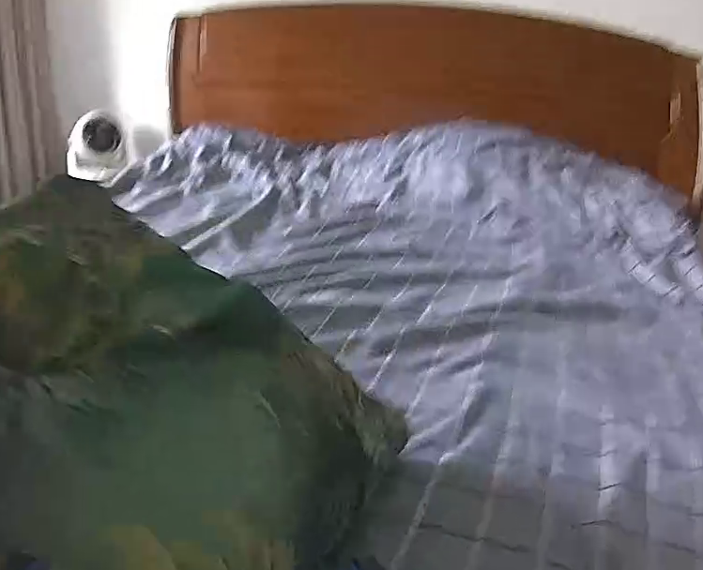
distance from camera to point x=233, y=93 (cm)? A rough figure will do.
about 195 cm
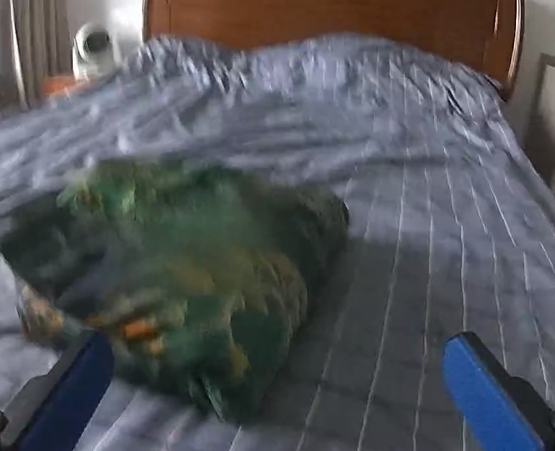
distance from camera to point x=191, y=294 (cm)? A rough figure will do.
about 33 cm
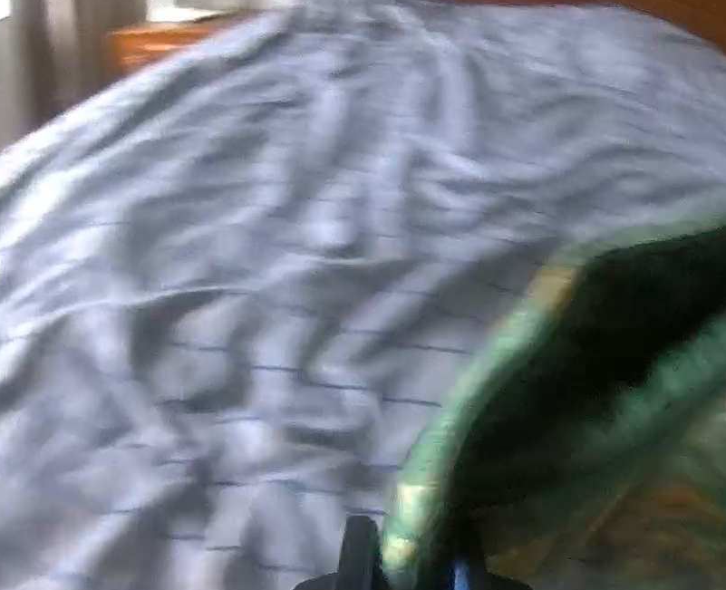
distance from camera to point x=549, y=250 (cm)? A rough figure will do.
about 56 cm
